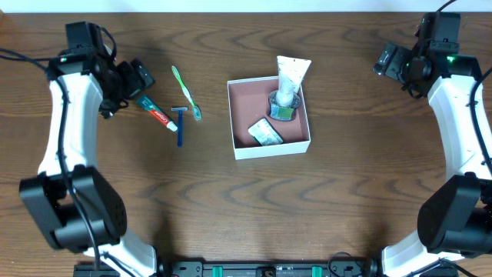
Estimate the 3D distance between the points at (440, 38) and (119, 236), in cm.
60.1
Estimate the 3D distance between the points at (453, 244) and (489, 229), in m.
0.05
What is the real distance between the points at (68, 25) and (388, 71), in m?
0.62
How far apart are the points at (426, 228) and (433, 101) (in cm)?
19.9
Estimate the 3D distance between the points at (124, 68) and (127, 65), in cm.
1.0
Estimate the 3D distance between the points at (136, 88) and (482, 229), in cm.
64.5
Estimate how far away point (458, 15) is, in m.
0.59
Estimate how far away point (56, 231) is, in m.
0.46
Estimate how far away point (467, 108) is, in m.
0.50
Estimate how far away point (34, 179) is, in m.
0.43
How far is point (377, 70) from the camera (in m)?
0.76
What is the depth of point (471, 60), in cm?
55.1
